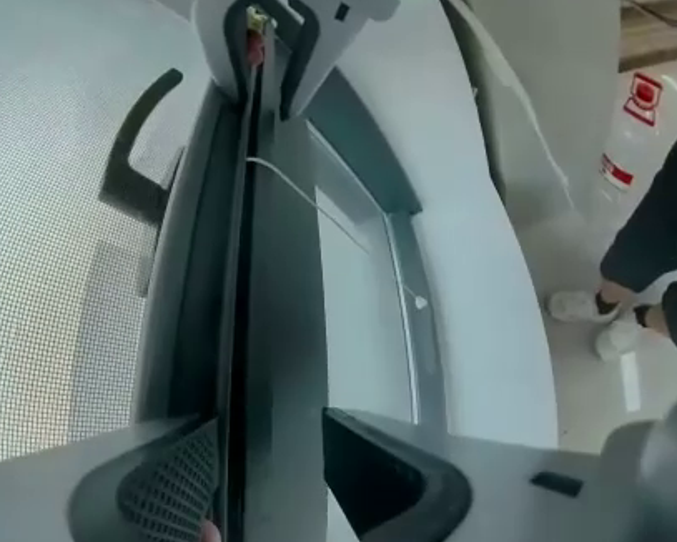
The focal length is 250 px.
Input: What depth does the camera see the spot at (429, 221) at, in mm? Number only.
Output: 852
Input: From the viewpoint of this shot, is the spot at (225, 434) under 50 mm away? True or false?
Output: false
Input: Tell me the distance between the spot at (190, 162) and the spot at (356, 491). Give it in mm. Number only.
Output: 156
